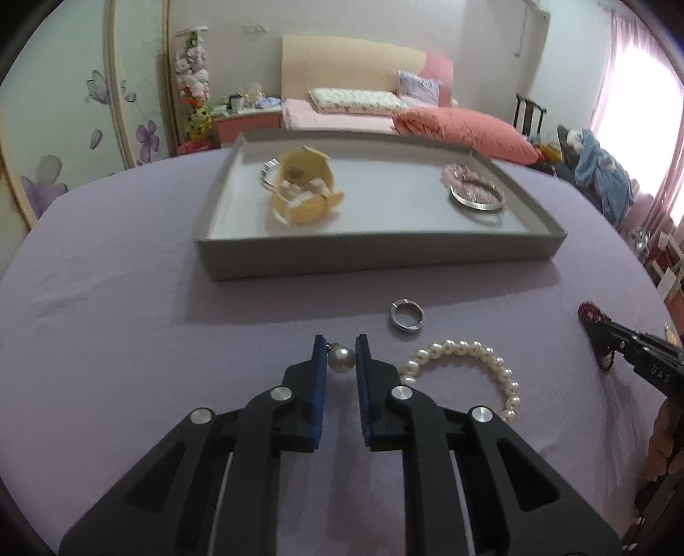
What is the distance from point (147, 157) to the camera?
1.162 meters

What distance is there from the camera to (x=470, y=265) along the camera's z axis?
195mm

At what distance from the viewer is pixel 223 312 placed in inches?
5.82

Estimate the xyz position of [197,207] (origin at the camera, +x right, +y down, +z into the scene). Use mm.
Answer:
(-136, -68, 217)

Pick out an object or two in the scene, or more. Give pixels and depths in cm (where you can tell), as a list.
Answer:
- dark chair (528, 113): 165.5 cm
- pearl drop earring (341, 359): 12.0 cm
- beige link bracelet (306, 193)
- grey tray (376, 252): 16.6 cm
- silver bangle (477, 199)
- pink bead bracelet (460, 173)

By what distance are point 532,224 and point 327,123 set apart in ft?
4.516

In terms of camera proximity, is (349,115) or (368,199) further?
(349,115)

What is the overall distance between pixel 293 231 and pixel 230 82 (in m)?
2.084

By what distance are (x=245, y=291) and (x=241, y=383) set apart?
61mm

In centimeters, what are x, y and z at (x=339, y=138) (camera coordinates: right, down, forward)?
(-0.2, -17.6, 29.6)

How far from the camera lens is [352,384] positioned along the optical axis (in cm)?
12.8

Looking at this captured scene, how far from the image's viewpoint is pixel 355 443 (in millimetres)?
107

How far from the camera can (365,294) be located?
0.167m

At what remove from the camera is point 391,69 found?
160.3 centimetres

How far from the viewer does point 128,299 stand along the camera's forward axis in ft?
0.469

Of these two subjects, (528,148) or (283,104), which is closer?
(528,148)

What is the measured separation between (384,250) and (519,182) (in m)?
0.370

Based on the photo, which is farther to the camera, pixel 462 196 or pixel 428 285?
pixel 462 196
